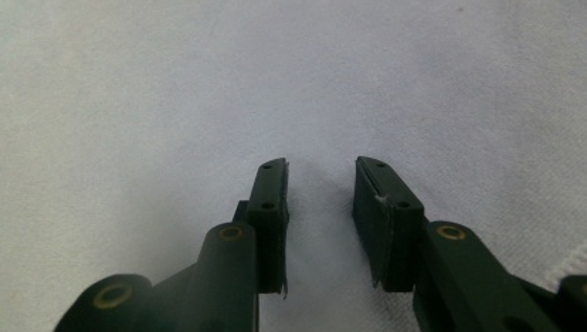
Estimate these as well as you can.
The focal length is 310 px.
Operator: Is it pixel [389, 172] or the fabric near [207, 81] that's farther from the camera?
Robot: The fabric near [207, 81]
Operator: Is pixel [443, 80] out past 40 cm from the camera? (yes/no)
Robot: No
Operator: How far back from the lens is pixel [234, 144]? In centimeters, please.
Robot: 15.8 cm
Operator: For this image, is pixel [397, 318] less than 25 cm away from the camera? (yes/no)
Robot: Yes
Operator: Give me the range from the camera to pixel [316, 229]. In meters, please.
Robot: 0.138 m
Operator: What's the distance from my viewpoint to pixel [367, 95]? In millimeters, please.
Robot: 156 mm
